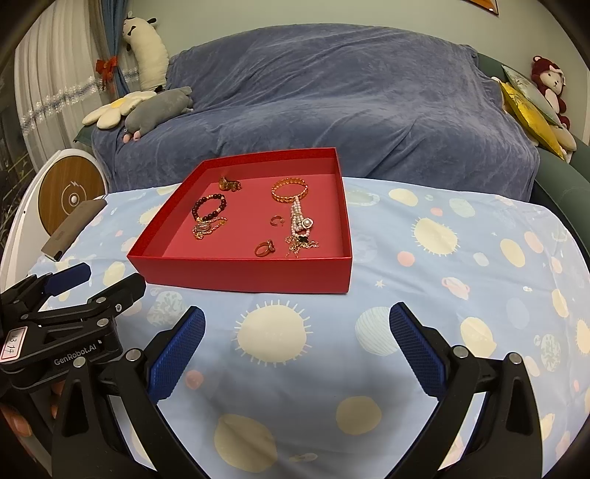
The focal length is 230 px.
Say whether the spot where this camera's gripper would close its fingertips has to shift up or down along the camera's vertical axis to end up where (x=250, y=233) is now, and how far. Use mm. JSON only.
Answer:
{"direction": "up", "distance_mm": 44}

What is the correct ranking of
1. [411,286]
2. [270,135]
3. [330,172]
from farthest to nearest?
[270,135] > [330,172] > [411,286]

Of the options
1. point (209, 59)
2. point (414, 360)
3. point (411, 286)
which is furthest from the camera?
point (209, 59)

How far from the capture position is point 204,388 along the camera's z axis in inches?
5.84

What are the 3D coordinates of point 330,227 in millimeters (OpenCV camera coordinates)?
(43, -14, 275)

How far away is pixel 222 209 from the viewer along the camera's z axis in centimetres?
33.0

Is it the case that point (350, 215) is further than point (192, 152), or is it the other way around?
point (192, 152)

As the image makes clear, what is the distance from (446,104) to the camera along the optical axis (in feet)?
2.416

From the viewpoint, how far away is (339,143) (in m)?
0.696

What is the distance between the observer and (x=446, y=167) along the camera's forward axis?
25.30 inches

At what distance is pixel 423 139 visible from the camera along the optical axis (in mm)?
629

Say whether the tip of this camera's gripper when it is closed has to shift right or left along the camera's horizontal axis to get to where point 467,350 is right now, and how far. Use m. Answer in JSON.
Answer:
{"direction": "right", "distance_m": 0.064}

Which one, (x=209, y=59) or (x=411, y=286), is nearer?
(x=411, y=286)

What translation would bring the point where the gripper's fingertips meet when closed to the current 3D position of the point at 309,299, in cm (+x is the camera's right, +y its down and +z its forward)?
(1.2, 2.0, 7.9)

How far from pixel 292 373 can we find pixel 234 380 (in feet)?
0.158

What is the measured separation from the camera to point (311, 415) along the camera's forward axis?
13.1 centimetres

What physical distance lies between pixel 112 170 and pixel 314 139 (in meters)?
1.071

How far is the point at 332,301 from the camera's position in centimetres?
20.4

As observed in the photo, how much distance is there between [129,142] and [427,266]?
131.4 cm

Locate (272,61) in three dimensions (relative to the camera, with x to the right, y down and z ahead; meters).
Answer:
(-0.115, -0.909, 0.895)

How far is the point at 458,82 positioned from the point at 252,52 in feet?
3.761

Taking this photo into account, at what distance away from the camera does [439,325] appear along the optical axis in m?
0.167

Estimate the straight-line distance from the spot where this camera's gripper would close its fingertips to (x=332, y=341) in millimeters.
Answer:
75

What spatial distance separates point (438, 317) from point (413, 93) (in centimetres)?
107.7

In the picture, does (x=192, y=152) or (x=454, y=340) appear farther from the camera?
(x=192, y=152)

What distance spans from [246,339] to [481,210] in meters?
0.383

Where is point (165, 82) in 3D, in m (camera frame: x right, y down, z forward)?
(-0.967, -1.165, 1.176)
